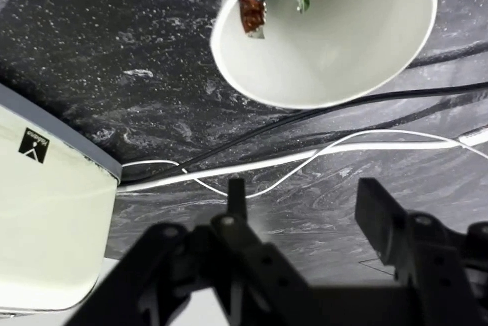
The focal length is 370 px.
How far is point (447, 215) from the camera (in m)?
0.705
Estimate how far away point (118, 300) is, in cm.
8.8
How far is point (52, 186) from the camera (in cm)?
33.8
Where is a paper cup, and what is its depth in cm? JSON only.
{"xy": [326, 74], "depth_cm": 18.3}
